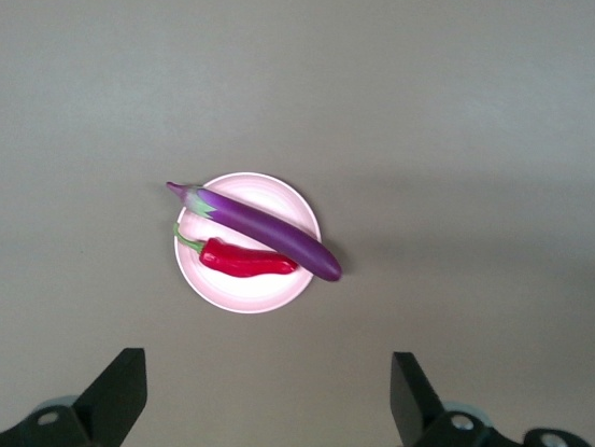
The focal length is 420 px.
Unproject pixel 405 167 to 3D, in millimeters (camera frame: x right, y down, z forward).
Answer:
(148, -77, 576)

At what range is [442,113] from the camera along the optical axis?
561 millimetres

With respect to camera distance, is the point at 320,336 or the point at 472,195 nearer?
the point at 472,195

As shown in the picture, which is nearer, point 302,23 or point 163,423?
point 302,23

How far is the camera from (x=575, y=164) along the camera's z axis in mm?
578

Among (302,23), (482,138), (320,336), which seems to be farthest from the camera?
(320,336)

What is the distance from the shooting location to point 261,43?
0.539m

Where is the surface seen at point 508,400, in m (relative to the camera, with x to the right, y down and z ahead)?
(0.329, 0.276, 0.650)

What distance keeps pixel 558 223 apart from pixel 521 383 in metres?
0.255

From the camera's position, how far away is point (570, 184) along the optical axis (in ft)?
1.917

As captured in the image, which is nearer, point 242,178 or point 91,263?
point 242,178

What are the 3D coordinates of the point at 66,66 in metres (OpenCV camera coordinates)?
(-0.304, -0.206, 0.539)

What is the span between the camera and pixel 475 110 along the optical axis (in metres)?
0.561

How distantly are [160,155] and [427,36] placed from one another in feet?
1.275

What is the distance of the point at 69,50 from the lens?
0.535 meters

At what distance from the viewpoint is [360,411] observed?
2.135 ft

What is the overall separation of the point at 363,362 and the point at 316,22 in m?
0.487

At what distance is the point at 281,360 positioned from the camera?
24.89 inches

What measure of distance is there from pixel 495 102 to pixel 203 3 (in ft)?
1.333

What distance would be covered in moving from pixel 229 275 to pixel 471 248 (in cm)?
34.6

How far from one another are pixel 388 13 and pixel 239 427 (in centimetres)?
63.8

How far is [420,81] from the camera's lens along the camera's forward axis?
21.75 inches

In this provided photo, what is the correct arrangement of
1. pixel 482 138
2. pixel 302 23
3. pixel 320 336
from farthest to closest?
pixel 320 336
pixel 482 138
pixel 302 23
